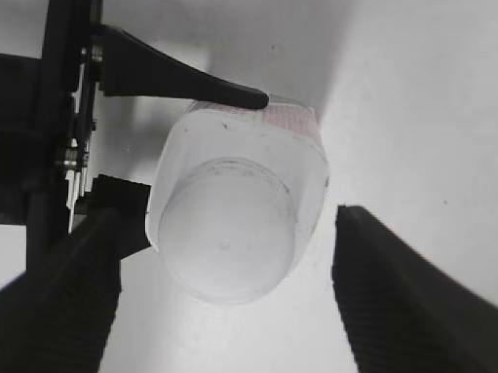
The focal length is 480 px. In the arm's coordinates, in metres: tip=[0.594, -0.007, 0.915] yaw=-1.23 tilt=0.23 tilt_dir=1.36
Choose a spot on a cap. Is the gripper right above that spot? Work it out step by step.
Cap: pixel (225, 241)
Going straight down, the gripper lands at: (234, 224)
Error right in the image ≈ -0.003 m
Error up in the image ≈ -0.004 m
Image right, in the arm's axes = (cos(yaw), sin(yaw)) = (cos(-1.23), sin(-1.23)) = (0.334, -0.942)
Image up, in the arm's axes = (-sin(yaw), cos(yaw)) = (0.942, 0.334)
Move = error right * image right + error up * image up = -0.003 * (0.334, -0.942) + (-0.004) * (0.942, 0.334) = (-0.005, 0.001) m
New position = tip + move = (0.594, -0.007) + (-0.005, 0.001) = (0.589, -0.006) m
Length of the move = sqrt((-0.005)^2 + 0.001^2) = 0.005 m
Lined up (within 0.02 m)? 0.005 < 0.02, so yes
